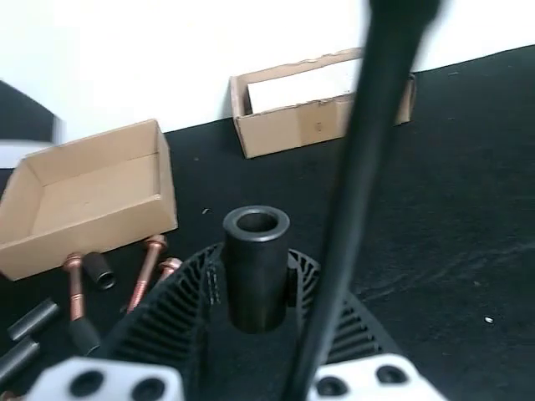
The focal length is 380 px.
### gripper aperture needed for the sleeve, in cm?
1.8 cm

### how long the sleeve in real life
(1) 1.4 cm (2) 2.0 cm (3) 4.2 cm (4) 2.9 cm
(3)

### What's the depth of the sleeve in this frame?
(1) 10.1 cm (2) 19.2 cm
(1)

